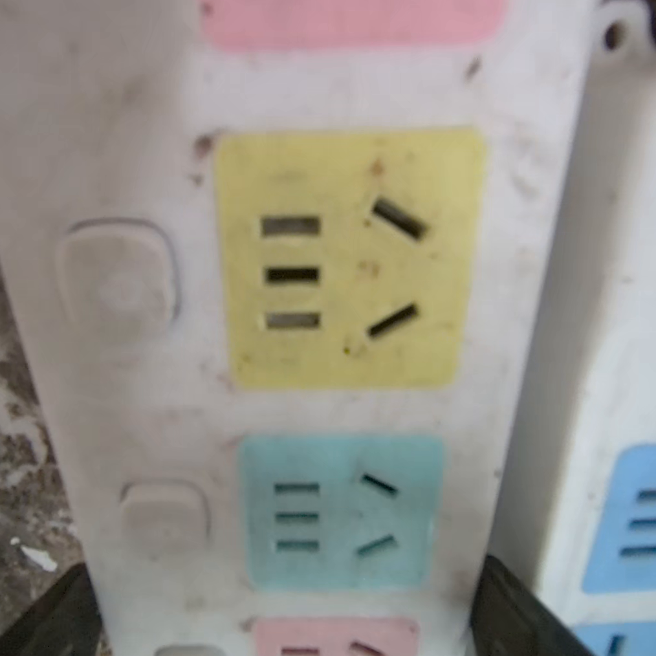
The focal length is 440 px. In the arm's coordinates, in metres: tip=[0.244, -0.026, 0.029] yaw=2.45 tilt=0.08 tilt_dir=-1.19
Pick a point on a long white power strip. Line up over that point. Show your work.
Long white power strip: pixel (275, 133)
Where the gripper would land: (281, 581)
Error right in the image ≈ 0.001 m
Error up in the image ≈ 0.084 m
Image right, in the arm's axes = (cos(yaw), sin(yaw)) = (cos(2.45), sin(2.45)) = (-0.770, 0.638)
Image up, in the arm's axes = (-sin(yaw), cos(yaw)) = (-0.638, -0.770)
Move = error right · image right + error up · image up = 0.001 · (-0.770, 0.638) + 0.084 · (-0.638, -0.770) = (-0.054, -0.064) m
Goal = tip + move = (0.244, -0.026) + (-0.054, -0.064) = (0.190, -0.090) m
Length of the move = √((-0.054)² + (-0.064)²) = 0.084 m
Already lined up (within 0.02 m)? 0.084 ≥ 0.02, so no
